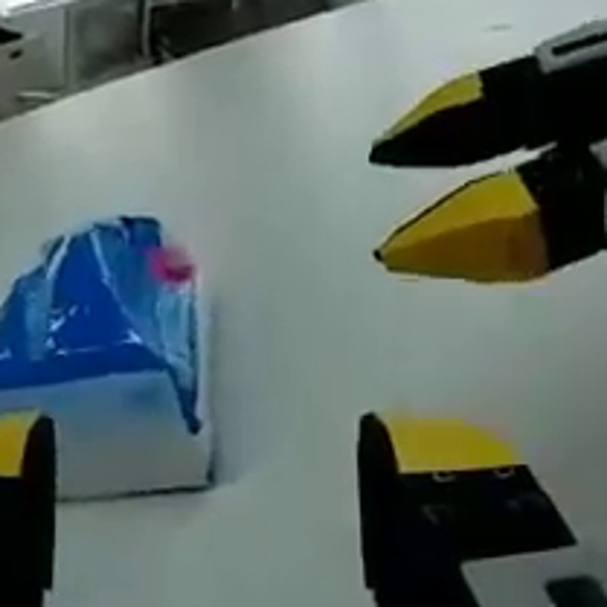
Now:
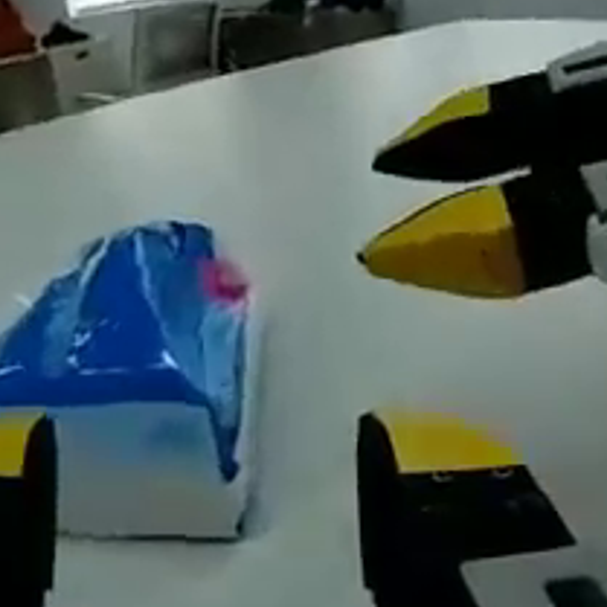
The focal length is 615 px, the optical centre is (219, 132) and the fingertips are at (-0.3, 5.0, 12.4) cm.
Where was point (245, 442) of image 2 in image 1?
[204, 401]
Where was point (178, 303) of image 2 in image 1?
[136, 288]
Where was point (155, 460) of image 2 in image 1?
[128, 421]
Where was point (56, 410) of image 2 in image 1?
[44, 393]
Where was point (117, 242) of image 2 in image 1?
[76, 239]
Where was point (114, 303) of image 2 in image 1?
[81, 292]
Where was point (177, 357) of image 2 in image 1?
[140, 334]
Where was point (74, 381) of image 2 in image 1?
[54, 362]
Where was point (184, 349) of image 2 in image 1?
[145, 327]
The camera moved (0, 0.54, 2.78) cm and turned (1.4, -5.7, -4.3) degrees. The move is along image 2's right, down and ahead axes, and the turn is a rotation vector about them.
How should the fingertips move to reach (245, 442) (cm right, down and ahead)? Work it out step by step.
Same point in image 1: (204, 401)
Lens distortion: too large to triangulate
Depth by eye ≈ 18.6 cm
Right of the camera ≈ 0.9 cm
Down from the camera ≈ 10.3 cm
Offset = (right, down, depth) − fingertips = (0.9, 10.3, 18.6) − (-0.3, 5.0, 12.4) = (1.2, 5.3, 6.2) cm
If I closed now, would that point be between the fingertips? no
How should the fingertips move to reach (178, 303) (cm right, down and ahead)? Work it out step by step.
Same point in image 1: (136, 288)
Lens distortion: small
Corrected for the turn = (136, 288) rotated by (-1.4, 5.7, 4.3) degrees = (185, 298)
Shift in x = 185 − 178 = 7 px, too small to triangulate
Depth by eye ≈ 21.3 cm
Right of the camera ≈ -1.5 cm
Down from the camera ≈ 6.1 cm
Offset = (right, down, depth) − fingertips = (-1.5, 6.1, 21.3) − (-0.3, 5.0, 12.4) = (-1.2, 1.1, 8.9) cm
If I closed now, would that point be between the fingertips? no
